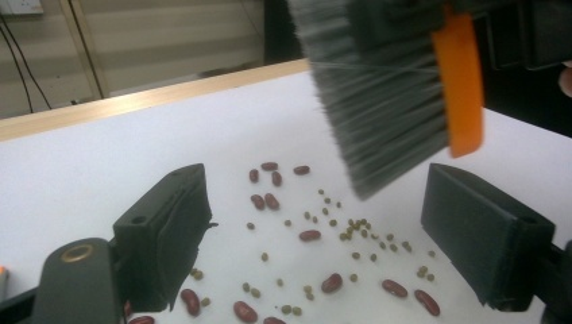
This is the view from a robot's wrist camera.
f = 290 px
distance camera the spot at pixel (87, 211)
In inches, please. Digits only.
9
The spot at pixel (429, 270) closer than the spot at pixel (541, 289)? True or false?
false
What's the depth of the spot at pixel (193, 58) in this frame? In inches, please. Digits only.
58
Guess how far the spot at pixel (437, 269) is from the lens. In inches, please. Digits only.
8
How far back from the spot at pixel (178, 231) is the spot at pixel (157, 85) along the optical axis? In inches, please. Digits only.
53
